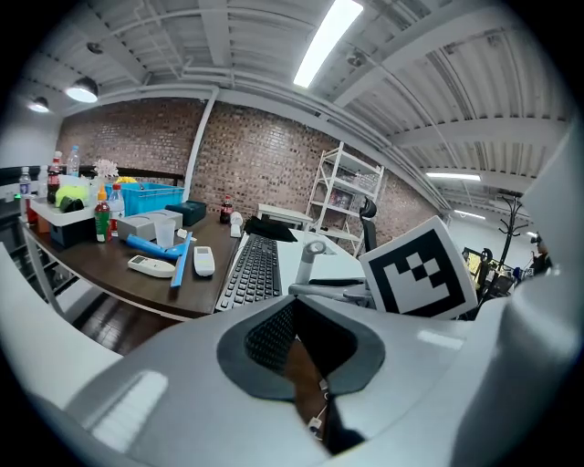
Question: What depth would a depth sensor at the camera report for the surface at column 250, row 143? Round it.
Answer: 2.0 m

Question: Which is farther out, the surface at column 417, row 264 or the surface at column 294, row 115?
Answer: The surface at column 294, row 115

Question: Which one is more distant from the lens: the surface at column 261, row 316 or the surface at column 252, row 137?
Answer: The surface at column 252, row 137

